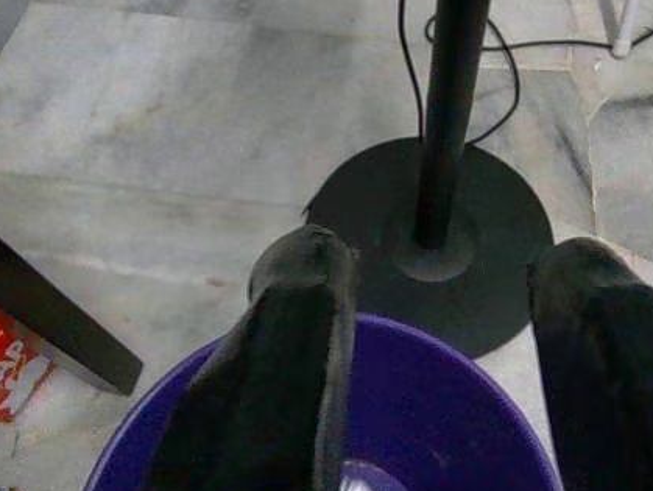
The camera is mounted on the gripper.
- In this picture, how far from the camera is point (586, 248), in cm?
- 9 centimetres.
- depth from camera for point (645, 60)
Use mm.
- 866 millimetres.
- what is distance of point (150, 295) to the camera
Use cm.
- 75 centimetres.
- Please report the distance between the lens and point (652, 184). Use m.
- 0.78 metres.
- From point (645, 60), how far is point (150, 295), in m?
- 0.75 metres.
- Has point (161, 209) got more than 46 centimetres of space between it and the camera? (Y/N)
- Y.
